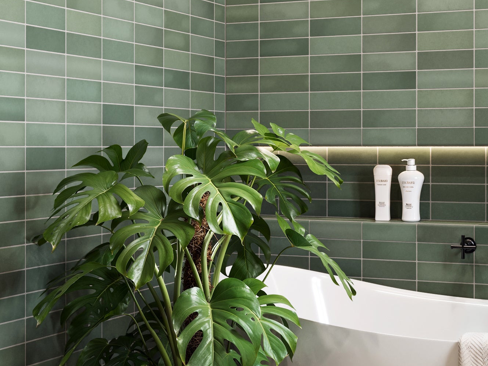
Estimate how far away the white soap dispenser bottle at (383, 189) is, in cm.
419.1
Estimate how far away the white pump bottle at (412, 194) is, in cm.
414.1
